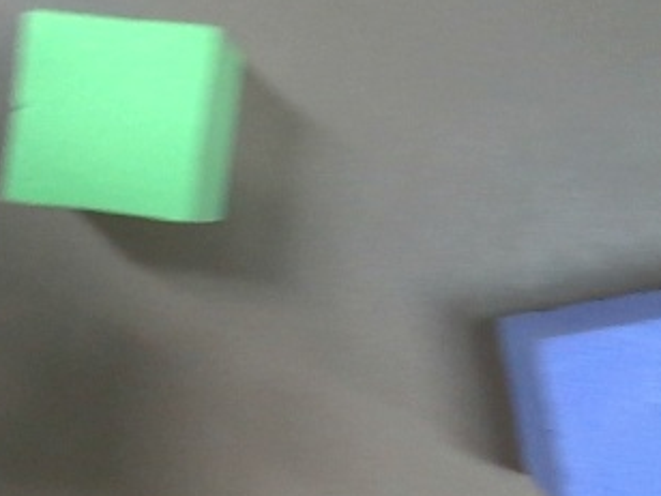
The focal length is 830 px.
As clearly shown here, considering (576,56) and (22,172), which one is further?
(576,56)

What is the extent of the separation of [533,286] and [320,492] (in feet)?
0.351

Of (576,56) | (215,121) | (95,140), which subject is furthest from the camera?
(576,56)

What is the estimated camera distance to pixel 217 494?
30.5cm

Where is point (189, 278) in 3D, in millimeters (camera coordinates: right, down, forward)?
(-52, 11, 304)

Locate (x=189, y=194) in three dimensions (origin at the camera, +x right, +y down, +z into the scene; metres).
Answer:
(-0.041, -0.016, 0.242)

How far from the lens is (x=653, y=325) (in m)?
0.244

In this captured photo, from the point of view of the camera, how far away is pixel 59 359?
30.6cm

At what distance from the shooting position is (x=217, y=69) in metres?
0.254

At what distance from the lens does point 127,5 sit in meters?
0.302

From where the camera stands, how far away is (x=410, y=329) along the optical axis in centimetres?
30.2

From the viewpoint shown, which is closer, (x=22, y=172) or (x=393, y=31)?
(x=22, y=172)

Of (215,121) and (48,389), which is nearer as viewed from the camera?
(215,121)

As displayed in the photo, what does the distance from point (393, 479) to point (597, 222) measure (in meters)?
0.117

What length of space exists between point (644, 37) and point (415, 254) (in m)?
0.107

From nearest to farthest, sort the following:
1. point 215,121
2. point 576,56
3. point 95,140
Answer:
point 95,140
point 215,121
point 576,56

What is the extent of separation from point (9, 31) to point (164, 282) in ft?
0.363

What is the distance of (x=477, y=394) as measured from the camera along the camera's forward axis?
30.2cm

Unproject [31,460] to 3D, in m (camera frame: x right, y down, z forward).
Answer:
(-0.115, 0.082, 0.307)

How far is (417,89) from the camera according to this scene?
30.0 centimetres

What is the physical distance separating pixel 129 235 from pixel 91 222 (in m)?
0.016

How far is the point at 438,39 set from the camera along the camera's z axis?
0.983ft

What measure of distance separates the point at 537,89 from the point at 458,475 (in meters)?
0.140
